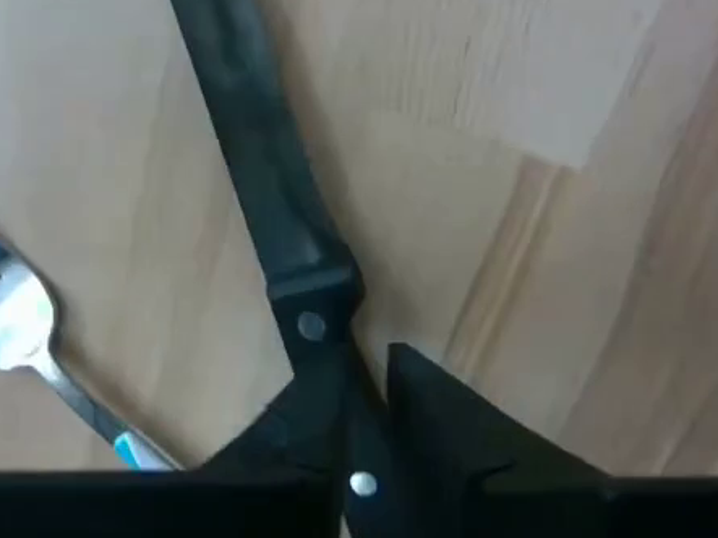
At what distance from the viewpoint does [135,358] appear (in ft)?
0.422

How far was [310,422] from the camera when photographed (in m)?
0.071

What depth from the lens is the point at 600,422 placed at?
0.124 m

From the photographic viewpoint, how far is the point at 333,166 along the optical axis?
11.2 centimetres

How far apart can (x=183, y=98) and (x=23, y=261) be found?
0.058m

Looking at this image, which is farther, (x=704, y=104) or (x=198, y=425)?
(x=198, y=425)

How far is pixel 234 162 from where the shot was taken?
10.4 centimetres

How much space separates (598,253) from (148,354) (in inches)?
4.21

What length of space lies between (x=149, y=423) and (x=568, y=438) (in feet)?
0.343

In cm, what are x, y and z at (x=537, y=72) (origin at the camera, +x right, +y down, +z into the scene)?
(3.4, -3.8, 10.4)

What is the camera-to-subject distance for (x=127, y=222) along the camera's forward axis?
0.390ft

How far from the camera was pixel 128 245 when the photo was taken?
0.120 meters

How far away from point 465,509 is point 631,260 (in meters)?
0.073

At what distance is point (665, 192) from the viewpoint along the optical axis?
109 mm

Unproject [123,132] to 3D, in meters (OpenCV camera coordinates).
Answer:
(-0.052, -0.030, 0.113)

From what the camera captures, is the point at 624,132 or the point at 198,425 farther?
the point at 198,425

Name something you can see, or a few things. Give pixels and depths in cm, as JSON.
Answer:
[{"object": "fork", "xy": [0, 310], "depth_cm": 12.3}, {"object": "black-handled knife", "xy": [266, 179], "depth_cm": 10.4}]
